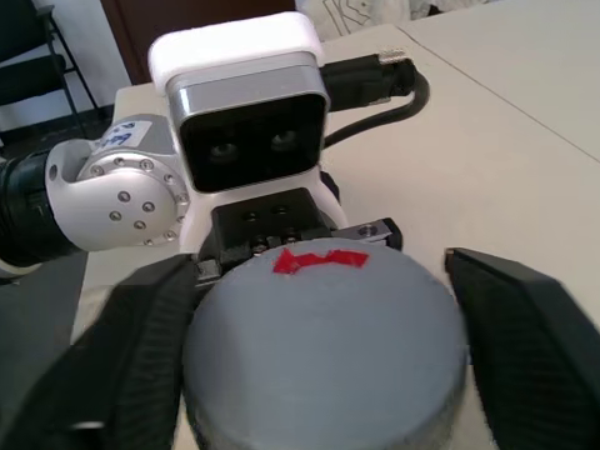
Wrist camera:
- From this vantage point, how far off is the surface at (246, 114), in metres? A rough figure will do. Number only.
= 0.13
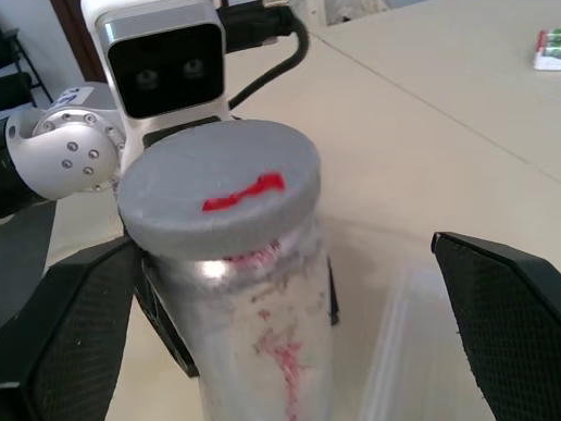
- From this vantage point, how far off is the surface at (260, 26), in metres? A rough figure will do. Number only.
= 0.17
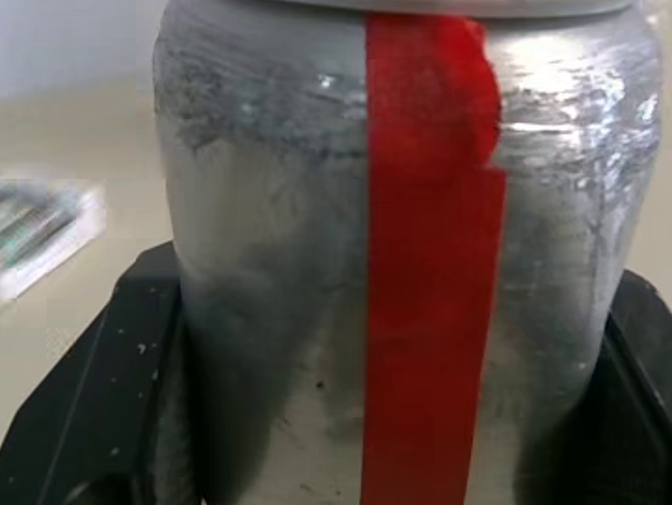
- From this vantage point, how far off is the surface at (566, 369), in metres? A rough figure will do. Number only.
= 0.07
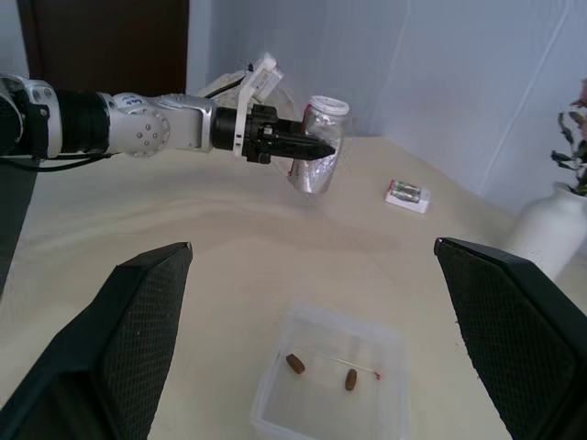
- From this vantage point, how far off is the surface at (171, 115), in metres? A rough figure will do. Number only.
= 0.37
